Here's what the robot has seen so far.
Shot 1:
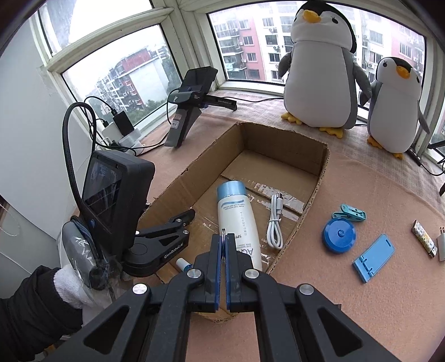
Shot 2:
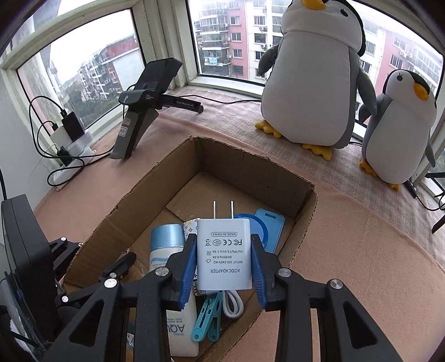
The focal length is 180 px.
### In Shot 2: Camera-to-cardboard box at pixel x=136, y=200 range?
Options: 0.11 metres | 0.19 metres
0.19 metres

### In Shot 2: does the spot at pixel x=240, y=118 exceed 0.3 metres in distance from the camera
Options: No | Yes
Yes

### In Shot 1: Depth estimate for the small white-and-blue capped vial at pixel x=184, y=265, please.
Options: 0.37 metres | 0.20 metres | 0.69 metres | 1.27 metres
0.20 metres

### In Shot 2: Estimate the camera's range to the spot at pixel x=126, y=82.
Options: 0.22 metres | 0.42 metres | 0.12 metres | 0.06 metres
0.42 metres

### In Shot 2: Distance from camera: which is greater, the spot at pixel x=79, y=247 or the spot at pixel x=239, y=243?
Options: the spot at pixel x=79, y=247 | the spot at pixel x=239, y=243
the spot at pixel x=79, y=247

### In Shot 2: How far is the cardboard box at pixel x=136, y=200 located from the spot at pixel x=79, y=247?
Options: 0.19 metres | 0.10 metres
0.10 metres

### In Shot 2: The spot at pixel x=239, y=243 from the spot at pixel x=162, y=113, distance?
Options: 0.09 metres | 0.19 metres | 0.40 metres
0.40 metres

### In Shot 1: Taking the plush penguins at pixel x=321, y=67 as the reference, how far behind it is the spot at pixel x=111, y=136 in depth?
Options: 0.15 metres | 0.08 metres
0.15 metres

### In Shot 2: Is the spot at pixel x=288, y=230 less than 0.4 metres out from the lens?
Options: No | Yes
Yes

